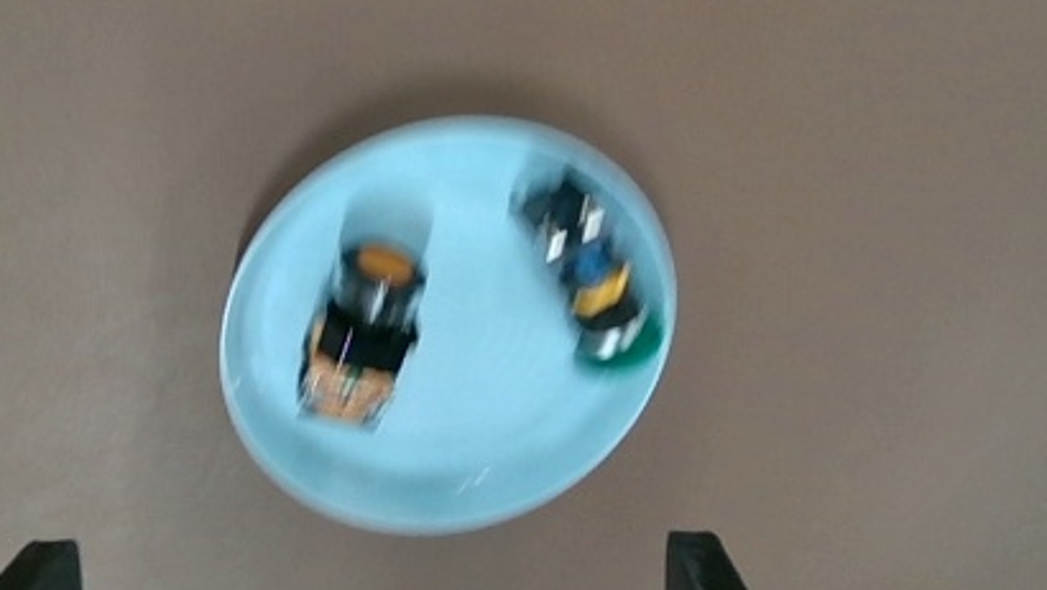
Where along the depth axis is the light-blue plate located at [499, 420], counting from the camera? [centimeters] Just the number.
43.2
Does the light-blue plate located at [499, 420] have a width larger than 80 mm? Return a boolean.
true
